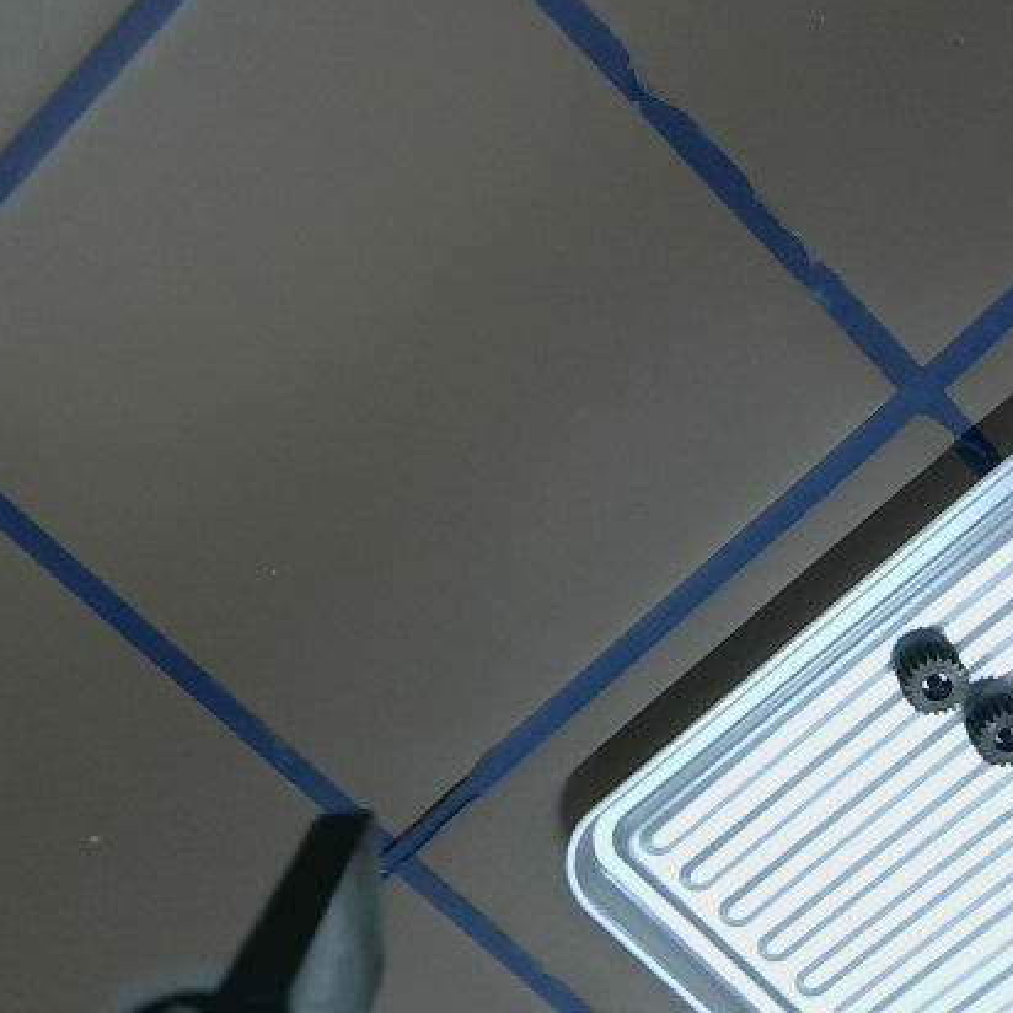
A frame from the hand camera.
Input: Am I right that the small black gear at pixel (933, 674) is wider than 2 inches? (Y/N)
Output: N
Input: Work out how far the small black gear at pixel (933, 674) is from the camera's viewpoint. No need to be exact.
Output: 14 inches
